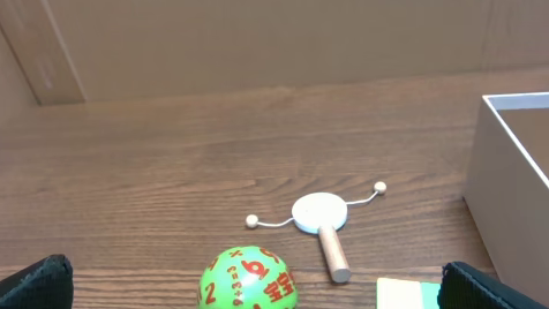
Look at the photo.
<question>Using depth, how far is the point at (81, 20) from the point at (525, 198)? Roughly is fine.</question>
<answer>roughly 61 cm</answer>
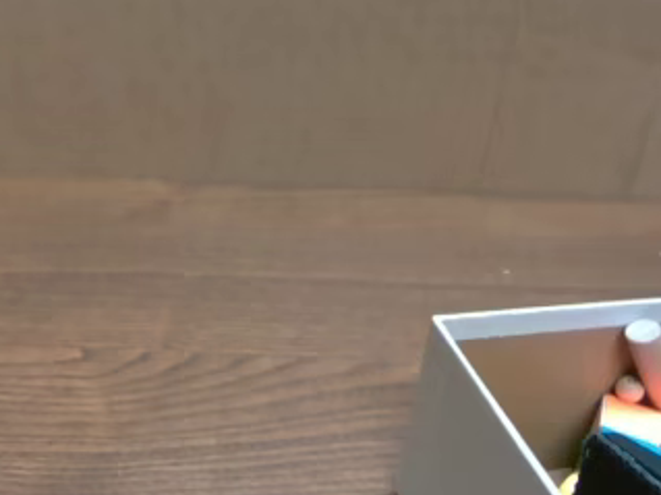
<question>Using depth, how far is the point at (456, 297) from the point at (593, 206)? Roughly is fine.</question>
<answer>roughly 24 cm</answer>
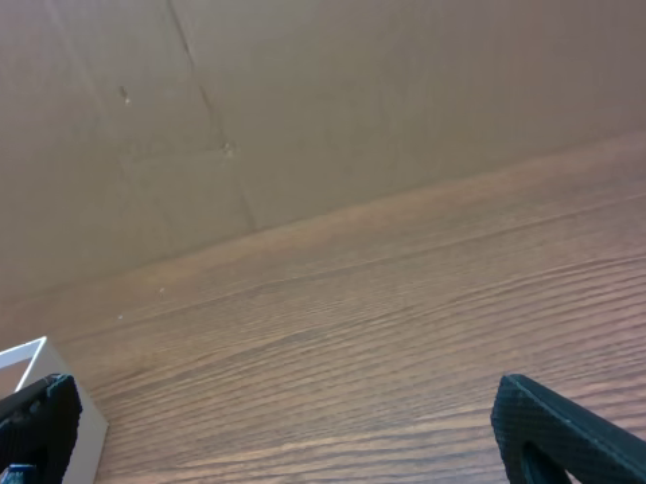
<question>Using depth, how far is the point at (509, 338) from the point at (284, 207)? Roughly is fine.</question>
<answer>roughly 36 cm</answer>
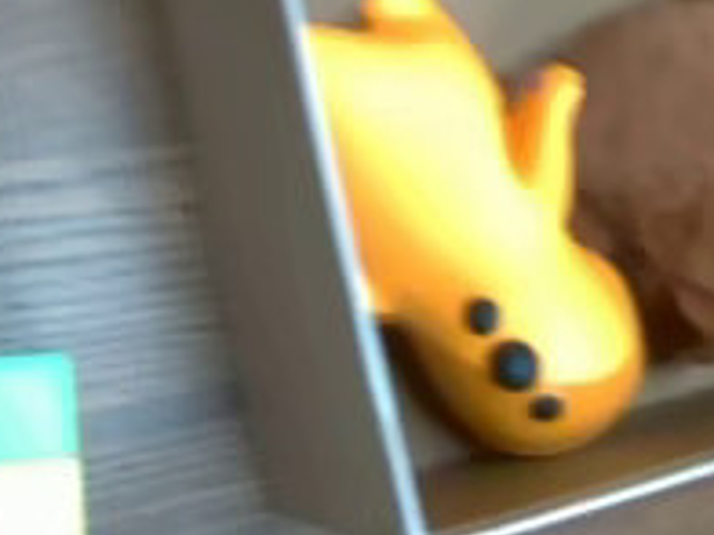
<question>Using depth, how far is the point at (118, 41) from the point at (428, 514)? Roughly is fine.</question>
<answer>roughly 16 cm</answer>
